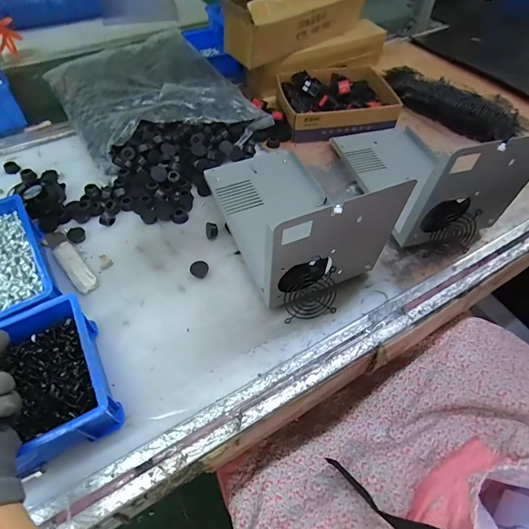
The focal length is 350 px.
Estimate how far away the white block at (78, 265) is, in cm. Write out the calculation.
Endpoints: (58, 245), (92, 291)
Actual span ≈ 7.8 cm
Apparent span = √((92 - 58)² + (291 - 245)²) = 57 px
Distance from the camera = focal length · actual span / apparent span = 350 · 7.8 / 57 = 47.9 cm
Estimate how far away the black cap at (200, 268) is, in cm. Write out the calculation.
Endpoints: (189, 269), (208, 269)
Actual span ≈ 2.7 cm
Apparent span = 208 - 189 = 19 px
Distance from the camera = focal length · actual span / apparent span = 350 · 2.7 / 19 = 49.7 cm
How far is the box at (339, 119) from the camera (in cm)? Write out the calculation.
Endpoints: (282, 111), (397, 96)
Actual span ≈ 22.3 cm
Apparent span = √((397 - 282)² + (111 - 96)²) = 116 px
Distance from the camera = focal length · actual span / apparent span = 350 · 22.3 / 116 = 67.3 cm
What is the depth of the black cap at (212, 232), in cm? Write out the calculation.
Endpoints: (211, 222), (211, 240)
Actual span ≈ 2.7 cm
Apparent span = 240 - 222 = 18 px
Distance from the camera = focal length · actual span / apparent span = 350 · 2.7 / 18 = 52.5 cm
